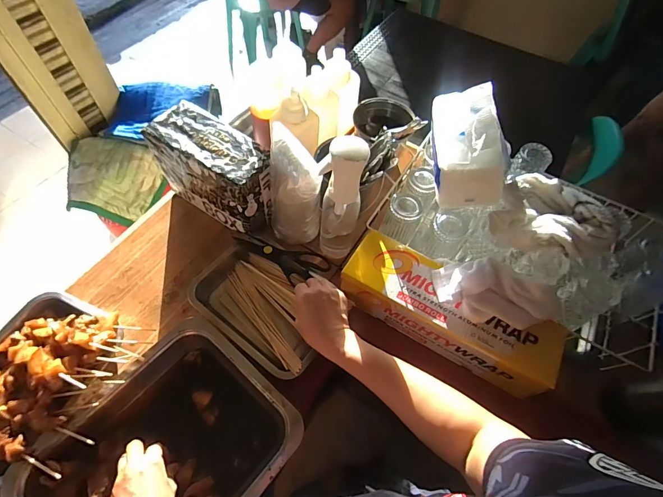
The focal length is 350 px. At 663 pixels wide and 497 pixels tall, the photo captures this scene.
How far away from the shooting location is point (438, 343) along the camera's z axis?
61.5 centimetres

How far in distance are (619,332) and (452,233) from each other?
0.357 m

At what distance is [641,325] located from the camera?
0.611 meters

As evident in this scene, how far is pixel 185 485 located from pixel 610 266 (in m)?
0.737

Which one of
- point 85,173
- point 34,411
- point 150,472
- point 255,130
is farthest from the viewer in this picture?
point 85,173

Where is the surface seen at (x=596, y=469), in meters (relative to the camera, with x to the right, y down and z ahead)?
(0.199, 0.166, 0.267)

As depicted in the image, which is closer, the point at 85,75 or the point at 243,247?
the point at 243,247

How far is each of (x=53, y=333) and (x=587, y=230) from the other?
844mm

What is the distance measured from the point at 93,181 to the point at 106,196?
0.058m

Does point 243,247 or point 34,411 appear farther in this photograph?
point 243,247

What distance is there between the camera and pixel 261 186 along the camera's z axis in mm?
654

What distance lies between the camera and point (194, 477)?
518 mm

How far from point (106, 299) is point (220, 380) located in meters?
0.273

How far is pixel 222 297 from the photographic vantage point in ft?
2.215

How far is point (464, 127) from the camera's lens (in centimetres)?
57.5

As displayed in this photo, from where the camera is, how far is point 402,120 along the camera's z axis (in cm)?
80.6

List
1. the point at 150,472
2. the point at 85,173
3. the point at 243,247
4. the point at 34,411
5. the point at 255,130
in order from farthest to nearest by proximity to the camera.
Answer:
1. the point at 85,173
2. the point at 255,130
3. the point at 243,247
4. the point at 34,411
5. the point at 150,472

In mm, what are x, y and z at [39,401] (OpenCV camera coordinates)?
(-428, 223, 518)

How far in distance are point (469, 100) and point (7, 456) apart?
35.34 inches

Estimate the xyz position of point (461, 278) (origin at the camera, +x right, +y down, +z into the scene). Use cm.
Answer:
(19.7, 4.6, 53.8)

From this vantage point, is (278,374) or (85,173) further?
(85,173)

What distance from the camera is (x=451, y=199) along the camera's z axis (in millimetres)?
592

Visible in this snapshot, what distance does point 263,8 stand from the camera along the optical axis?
2320mm
